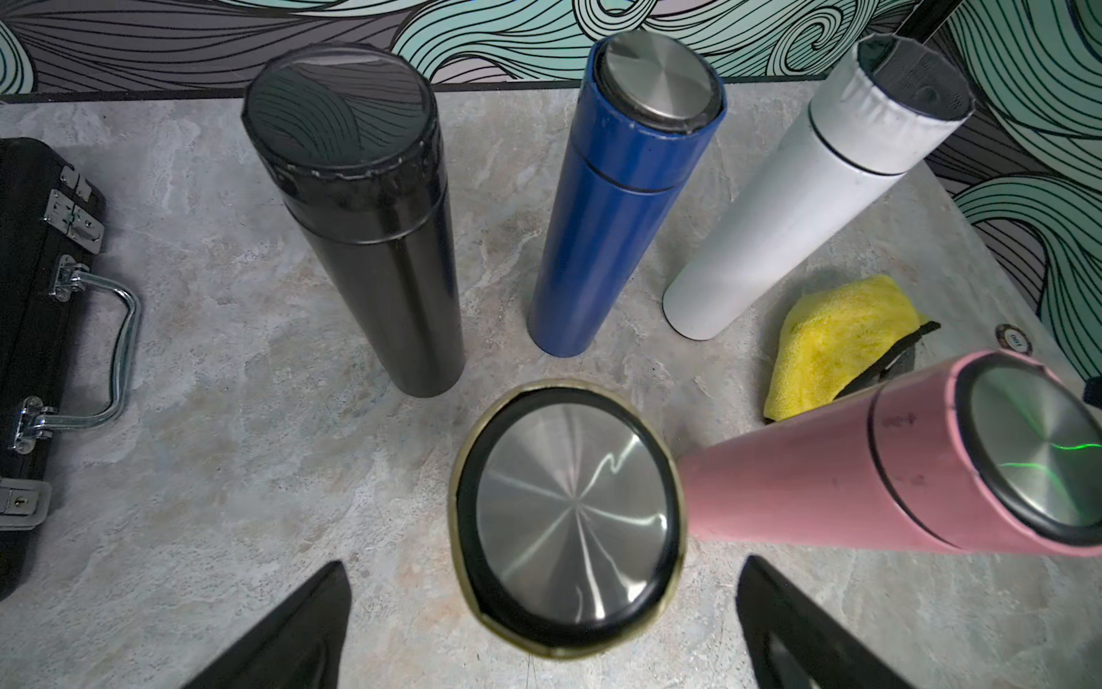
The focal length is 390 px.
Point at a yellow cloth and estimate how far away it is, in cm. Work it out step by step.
Location: (844, 326)
Endpoints: (770, 387), (895, 283)
Apparent size = √((895 − 770)² + (387 − 283)²) = 163 px
True size ≈ 14.9 cm
Depth = focal length × true size / apparent size = 390 × 14.9 / 163 = 35.7 cm
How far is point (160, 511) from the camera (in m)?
0.269
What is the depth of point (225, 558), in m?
0.265
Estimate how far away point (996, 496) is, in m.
0.117
